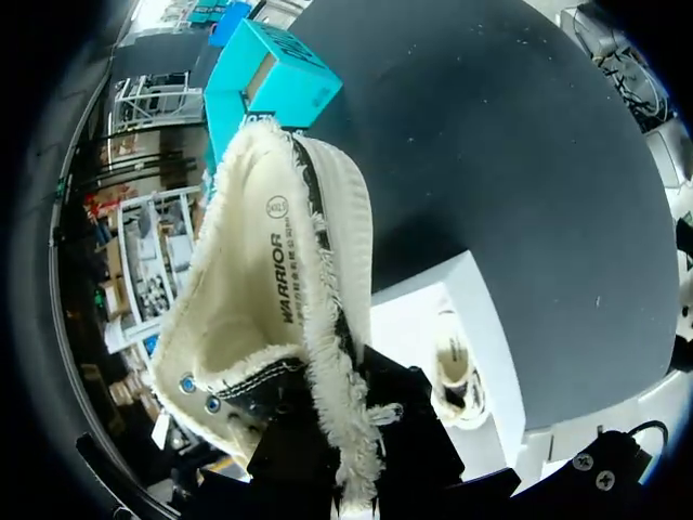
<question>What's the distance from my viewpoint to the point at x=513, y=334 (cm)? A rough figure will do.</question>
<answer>approximately 29 cm</answer>
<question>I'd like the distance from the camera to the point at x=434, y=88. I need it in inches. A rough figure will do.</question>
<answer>approximately 10 in</answer>
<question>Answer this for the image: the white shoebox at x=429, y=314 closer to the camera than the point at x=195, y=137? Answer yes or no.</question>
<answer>yes</answer>
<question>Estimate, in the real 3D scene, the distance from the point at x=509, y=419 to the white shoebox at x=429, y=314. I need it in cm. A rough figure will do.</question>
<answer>approximately 23 cm</answer>
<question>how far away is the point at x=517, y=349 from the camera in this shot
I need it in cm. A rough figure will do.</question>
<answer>approximately 29 cm</answer>
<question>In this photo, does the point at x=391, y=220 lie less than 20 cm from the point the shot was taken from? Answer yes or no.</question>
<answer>no</answer>
